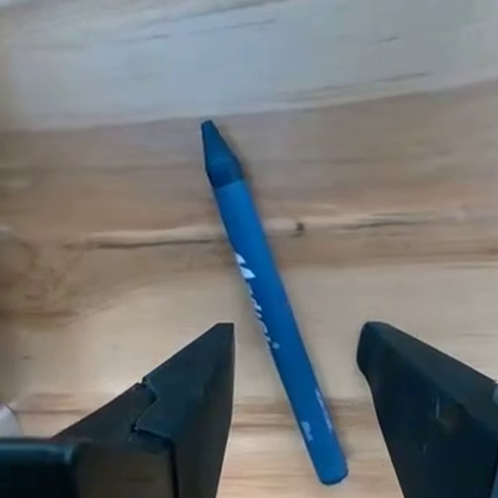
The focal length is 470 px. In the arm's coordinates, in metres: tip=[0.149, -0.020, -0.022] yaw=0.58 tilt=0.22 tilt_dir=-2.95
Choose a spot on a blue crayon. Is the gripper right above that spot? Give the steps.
Blue crayon: at (263, 298)
Going straight down, the gripper lands at: (312, 347)
Gap right in the picture ≈ -0.011 m
Gap up in the picture ≈ 0.013 m
Picture right, in the arm's axes = (cos(yaw), sin(yaw)) = (cos(0.58), sin(0.58)) = (0.836, 0.548)
Picture up, in the arm's axes = (-sin(yaw), cos(yaw)) = (-0.548, 0.836)
Move = gap right × picture right + gap up × picture up = -0.011 × (0.836, 0.548) + 0.013 × (-0.548, 0.836) = (-0.016, 0.005) m
Goal = tip + move = (0.149, -0.020) + (-0.016, 0.005) = (0.133, -0.015) m
Distance to move = √((-0.016)² + 0.005²) = 0.017 m
Lined up (within 0.02 m)? 0.017 < 0.02, so yes
